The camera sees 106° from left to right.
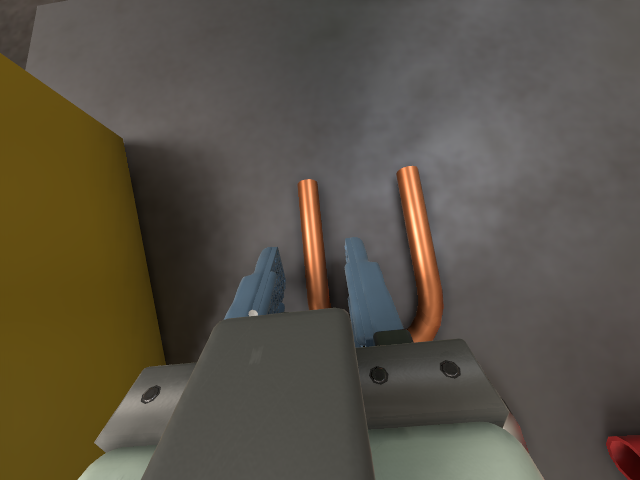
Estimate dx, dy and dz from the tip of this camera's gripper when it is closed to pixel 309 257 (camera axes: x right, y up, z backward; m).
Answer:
(-0.003, 0.002, -0.002)

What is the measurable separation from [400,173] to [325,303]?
103 mm

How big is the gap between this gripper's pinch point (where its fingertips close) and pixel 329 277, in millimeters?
21

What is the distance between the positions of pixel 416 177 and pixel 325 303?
0.10 m

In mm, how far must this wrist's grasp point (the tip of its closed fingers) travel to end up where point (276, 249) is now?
26

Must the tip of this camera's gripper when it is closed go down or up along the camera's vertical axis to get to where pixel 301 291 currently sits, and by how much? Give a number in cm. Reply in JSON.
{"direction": "down", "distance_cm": 2.3}

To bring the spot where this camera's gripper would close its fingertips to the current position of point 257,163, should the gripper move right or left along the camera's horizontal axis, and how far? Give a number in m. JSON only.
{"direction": "left", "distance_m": 0.046}

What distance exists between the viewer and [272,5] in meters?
0.22

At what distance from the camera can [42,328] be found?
10.7 centimetres

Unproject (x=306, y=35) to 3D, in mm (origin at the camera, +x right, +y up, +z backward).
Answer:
(-12, 181, -214)

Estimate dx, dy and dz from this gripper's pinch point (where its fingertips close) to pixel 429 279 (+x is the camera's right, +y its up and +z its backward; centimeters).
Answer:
(7.2, -1.1, 0.7)

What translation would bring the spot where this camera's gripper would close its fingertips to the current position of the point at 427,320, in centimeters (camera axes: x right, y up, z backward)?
(6.9, -3.5, 1.1)

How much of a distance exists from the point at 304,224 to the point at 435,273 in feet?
0.29

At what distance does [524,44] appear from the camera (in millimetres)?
195

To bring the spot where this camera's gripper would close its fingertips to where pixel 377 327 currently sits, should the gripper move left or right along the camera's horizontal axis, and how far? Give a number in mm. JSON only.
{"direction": "right", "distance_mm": 24}

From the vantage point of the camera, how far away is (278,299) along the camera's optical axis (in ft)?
0.45

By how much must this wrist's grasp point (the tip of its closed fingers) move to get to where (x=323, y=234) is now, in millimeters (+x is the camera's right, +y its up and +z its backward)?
(6, 17, -19)

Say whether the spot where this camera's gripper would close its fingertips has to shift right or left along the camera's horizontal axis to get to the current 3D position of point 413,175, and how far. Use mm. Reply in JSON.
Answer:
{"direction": "right", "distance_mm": 67}

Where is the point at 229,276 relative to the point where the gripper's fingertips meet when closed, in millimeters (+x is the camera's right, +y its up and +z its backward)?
(-62, -13, -19)

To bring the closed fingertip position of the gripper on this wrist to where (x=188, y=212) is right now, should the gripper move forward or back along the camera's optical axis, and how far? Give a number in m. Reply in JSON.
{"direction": "forward", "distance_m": 0.031}
